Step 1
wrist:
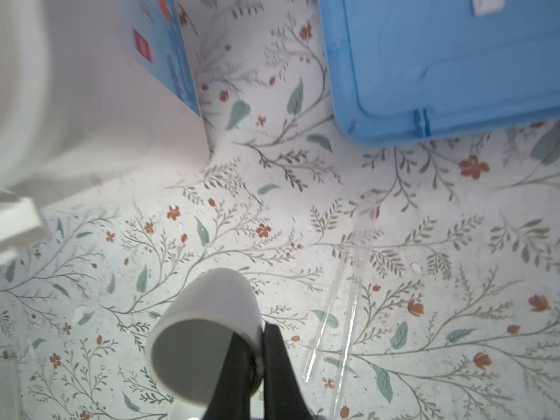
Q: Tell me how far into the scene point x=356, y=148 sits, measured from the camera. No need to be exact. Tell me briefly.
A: Looks like 9 inches.
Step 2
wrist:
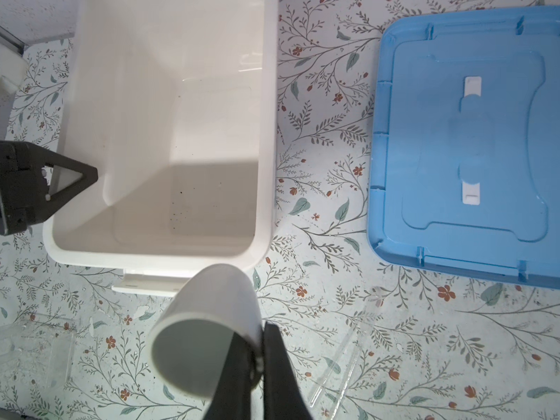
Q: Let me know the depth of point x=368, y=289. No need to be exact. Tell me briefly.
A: Looks like 13 inches.
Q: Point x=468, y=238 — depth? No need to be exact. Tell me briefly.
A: Roughly 13 inches from the viewpoint.
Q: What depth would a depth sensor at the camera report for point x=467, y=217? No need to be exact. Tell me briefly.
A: I'd say 13 inches.
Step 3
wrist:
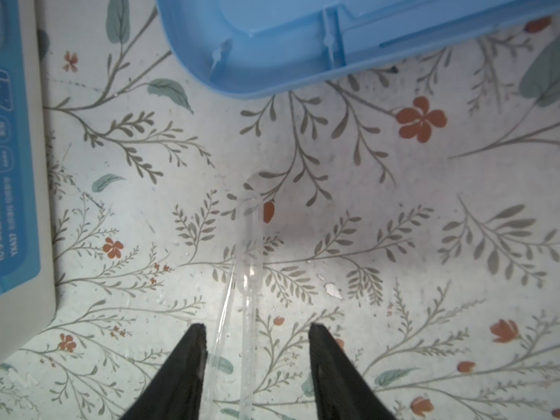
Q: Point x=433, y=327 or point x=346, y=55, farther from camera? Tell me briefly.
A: Looks like point x=433, y=327.
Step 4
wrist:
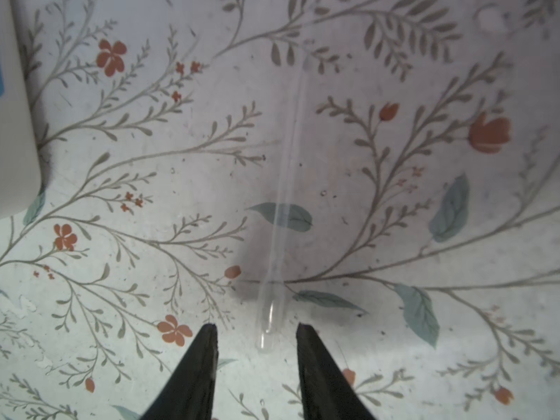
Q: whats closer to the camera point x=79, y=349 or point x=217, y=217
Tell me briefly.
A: I'd say point x=217, y=217.
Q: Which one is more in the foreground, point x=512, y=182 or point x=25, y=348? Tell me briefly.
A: Point x=512, y=182, by the look of it.
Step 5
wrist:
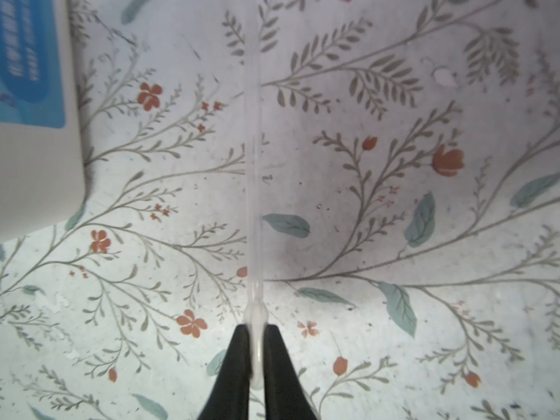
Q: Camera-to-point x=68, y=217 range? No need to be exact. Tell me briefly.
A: Looks like 5 inches.
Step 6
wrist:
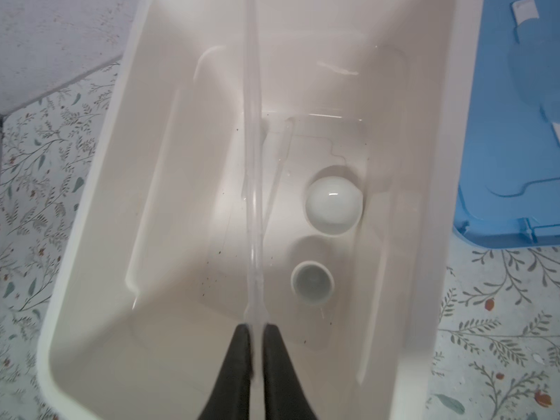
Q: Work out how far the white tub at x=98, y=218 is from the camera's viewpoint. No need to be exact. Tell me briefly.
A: That's 7 inches.
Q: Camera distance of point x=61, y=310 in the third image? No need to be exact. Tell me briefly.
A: Estimated at 6 inches.
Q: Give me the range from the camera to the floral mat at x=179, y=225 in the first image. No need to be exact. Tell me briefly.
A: The depth is 10 inches.
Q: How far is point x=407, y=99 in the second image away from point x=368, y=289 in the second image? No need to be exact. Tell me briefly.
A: About 10 inches.
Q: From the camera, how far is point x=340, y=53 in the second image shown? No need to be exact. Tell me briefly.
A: It's 15 inches away.
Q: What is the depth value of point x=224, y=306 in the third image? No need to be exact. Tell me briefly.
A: It's roughly 5 inches from the lens.
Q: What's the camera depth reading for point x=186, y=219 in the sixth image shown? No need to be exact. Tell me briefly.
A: It's about 11 inches away.
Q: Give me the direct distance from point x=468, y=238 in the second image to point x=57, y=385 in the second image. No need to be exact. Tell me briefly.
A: It's about 26 inches.
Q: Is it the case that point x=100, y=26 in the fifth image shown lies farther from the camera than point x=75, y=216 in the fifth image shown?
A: No.
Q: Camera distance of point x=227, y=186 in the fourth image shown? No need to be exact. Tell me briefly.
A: Roughly 4 inches from the viewpoint.
